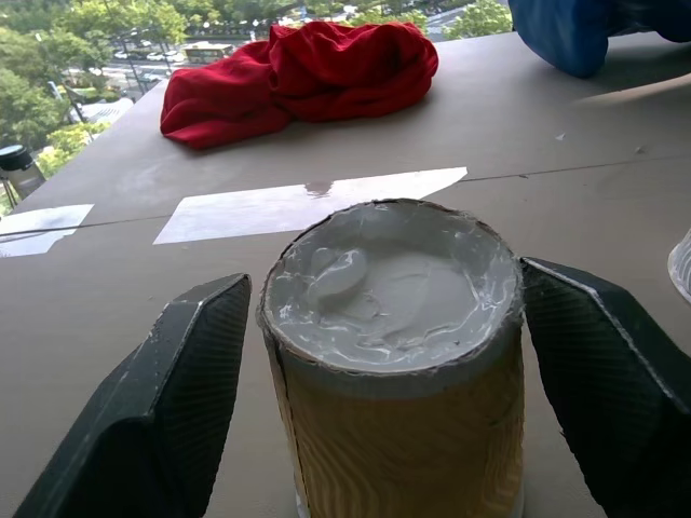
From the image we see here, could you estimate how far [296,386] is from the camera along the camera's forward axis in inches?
2.99

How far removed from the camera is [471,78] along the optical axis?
0.46 meters

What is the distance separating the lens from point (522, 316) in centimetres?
7.5

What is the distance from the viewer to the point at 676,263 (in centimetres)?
18.5

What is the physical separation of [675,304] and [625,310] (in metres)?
0.13

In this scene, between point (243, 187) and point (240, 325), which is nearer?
point (240, 325)

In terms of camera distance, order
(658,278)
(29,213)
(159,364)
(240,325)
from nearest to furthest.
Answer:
(159,364), (240,325), (658,278), (29,213)

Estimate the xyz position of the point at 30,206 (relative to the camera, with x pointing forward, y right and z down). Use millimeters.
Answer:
(338, -252, -45)

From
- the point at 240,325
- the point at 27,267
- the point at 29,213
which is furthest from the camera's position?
the point at 29,213

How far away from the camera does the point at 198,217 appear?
29.2 cm

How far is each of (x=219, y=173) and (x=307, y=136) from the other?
0.09 meters

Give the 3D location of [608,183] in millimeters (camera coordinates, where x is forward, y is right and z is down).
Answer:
(253, 159, -47)

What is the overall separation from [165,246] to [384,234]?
0.21 m

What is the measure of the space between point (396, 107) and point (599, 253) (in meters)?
0.26

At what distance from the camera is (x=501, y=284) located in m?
0.08

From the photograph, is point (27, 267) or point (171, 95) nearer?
point (27, 267)

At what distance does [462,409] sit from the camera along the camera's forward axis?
7.3 cm

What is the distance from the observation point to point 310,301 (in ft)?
0.27

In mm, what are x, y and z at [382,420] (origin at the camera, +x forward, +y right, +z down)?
(72, 7, 27)

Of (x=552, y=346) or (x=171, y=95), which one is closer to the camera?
(x=552, y=346)

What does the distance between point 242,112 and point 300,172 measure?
112mm

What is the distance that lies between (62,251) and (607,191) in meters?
0.35

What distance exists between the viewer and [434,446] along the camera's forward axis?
76mm
